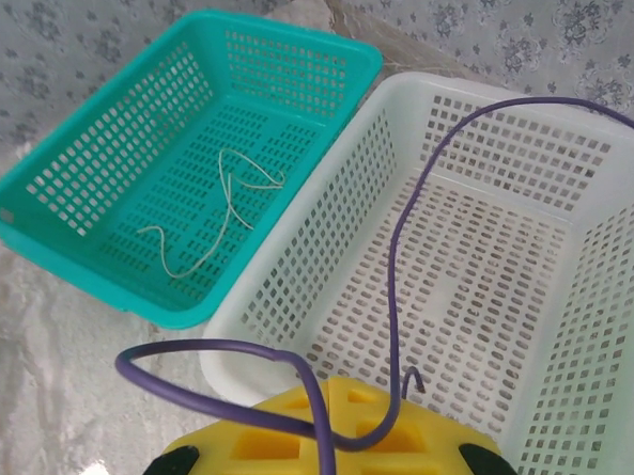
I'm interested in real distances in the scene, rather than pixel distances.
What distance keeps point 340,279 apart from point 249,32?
31.3 centimetres

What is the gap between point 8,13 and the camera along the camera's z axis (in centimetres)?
52.8

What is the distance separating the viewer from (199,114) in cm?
55.0

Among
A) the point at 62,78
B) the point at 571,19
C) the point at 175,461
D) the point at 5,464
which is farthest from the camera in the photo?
the point at 62,78

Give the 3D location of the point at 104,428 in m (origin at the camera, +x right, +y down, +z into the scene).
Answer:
(-0.185, 0.167, 0.361)

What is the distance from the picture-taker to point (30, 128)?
0.63 m

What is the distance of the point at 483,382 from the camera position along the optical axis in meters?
0.35

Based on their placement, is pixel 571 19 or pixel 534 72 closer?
pixel 571 19

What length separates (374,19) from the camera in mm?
661

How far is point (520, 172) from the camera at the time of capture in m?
0.41

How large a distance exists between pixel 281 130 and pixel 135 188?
0.19m

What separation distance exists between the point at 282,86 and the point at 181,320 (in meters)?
0.34

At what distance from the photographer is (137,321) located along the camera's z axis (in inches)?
16.24

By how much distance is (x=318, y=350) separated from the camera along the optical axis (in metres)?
0.38

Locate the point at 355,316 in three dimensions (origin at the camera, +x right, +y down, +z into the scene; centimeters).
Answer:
(3.6, 7.3, 38.7)

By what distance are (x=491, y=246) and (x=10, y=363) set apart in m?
0.48

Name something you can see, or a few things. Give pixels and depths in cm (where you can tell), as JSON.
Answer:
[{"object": "purple cable", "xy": [393, 263]}, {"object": "pale cable", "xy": [230, 206]}, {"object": "teal basket", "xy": [290, 44], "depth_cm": 47.9}, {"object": "white basket", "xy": [311, 252], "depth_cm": 36.6}]

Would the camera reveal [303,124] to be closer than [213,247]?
No
